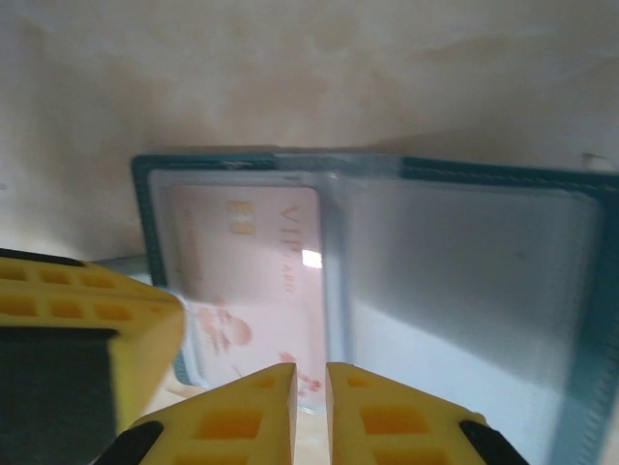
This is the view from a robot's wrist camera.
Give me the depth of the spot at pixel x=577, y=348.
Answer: 116 mm
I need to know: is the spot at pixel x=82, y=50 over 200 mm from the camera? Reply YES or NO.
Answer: NO
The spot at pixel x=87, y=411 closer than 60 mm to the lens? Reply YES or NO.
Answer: NO
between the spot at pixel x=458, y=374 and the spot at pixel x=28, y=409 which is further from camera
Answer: the spot at pixel x=458, y=374
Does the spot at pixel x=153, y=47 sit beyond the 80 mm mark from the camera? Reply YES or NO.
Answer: YES
